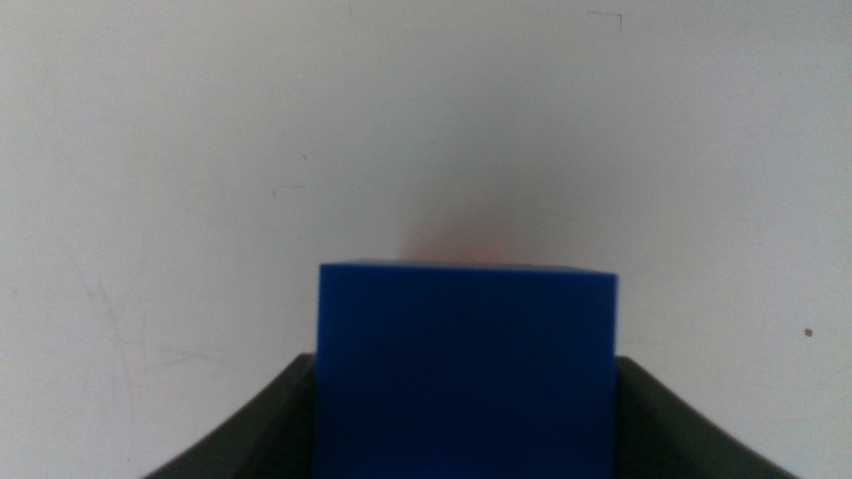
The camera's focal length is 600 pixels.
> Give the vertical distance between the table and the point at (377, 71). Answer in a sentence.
It's 0.0 in up.
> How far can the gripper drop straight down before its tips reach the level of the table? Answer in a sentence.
The drop is 4.8 in.
